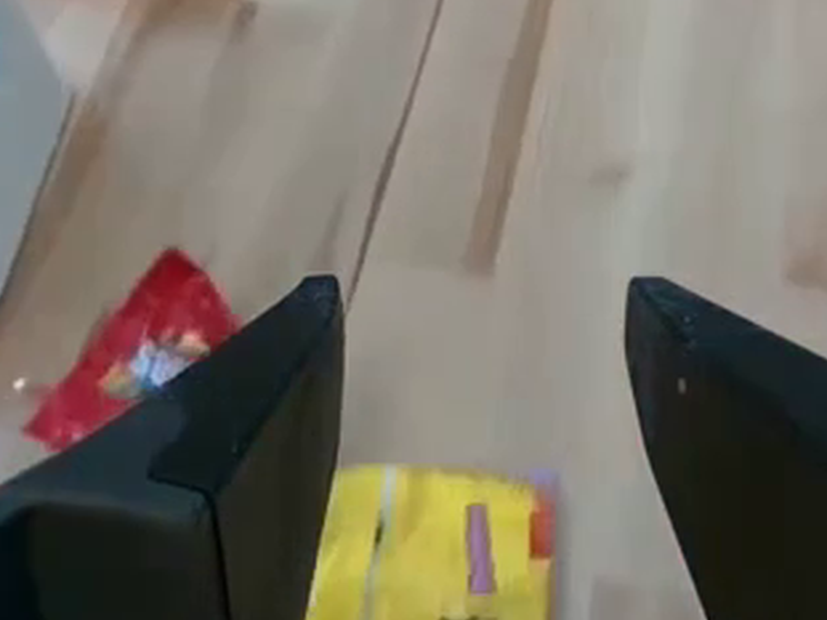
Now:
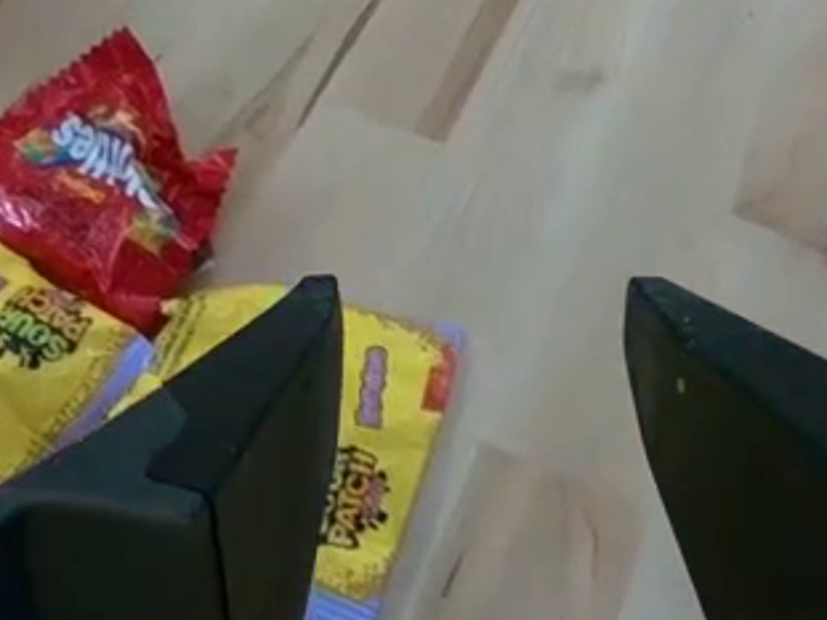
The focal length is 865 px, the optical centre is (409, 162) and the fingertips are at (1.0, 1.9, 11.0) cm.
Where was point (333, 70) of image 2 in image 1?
[372, 226]
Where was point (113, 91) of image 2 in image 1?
[176, 311]
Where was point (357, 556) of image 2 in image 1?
out of view
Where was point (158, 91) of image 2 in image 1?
[215, 298]
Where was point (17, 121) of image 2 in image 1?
[96, 360]
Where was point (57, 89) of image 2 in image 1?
[125, 320]
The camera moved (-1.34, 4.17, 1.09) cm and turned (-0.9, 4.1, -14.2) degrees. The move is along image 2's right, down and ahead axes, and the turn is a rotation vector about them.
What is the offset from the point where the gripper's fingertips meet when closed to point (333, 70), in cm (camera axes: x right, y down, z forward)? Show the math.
Same point in image 1: (372, 226)
Lens distortion: small
Corrected for the turn = (372, 226) rotated by (0.9, -4.1, 14.2) degrees = (297, 194)
Parallax in y = 194 - 70 = 124 px
Pixels from centre = 194 - 162 = 32 px
Depth = (focal length * move down - pixels from centre * move ahead) / parallax = (865 * 4.17 - 32 * 1.09) / 124 = (3607.05 - 34.88) / 124 = 3572.17 / 124 = 28.8 cm
Right of the camera = (x - centre x) * depth / focal length = (333 - 409) * 28.8 / 865 = -2.5 cm
Down from the camera = (y - centre y) * depth / focal length = (70 - 162) * 28.8 / 865 = -3.1 cm
From the fingertips = (right, down, depth) - fingertips = (-2.5, -3.1, 28.8) - (1.0, 1.9, 11.0) = (-3.5, -5.0, 17.8) cm
Would the fingertips close on that exact spot? no
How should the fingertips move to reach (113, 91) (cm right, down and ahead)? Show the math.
Same point in image 1: (176, 311)
Lens distortion: small
Corrected for the turn = (176, 311) rotated by (0.9, -4.1, 14.2) degrees = (81, 230)
Parallax in y = 230 - 91 = 139 px
Pixels from centre = 230 - 162 = 68 px
Depth = (focal length * move down - pixels from centre * move ahead) / parallax = (865 * 4.17 - 68 * 1.09) / 139 = (3607.05 - 74.12) / 139 = 3532.93 / 139 = 25.4 cm
Right of the camera = (x - centre x) * depth / focal length = (113 - 409) * 25.4 / 865 = -8.7 cm
Down from the camera = (y - centre y) * depth / focal length = (91 - 162) * 25.4 / 865 = -2.1 cm
From the fingertips = (right, down, depth) - fingertips = (-8.7, -2.1, 25.4) - (1.0, 1.9, 11.0) = (-9.7, -4.0, 14.4) cm
Would the fingertips close on that exact spot? no
